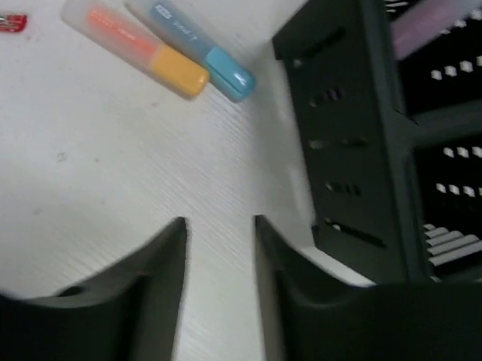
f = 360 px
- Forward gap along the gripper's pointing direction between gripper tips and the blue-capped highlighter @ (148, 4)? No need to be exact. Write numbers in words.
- twenty centimetres
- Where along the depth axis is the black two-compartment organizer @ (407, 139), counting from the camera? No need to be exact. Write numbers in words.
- nineteen centimetres
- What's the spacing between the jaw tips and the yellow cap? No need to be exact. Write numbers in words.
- seventeen centimetres
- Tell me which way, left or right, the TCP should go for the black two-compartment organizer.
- right
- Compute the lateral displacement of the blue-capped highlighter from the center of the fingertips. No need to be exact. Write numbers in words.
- left: six centimetres
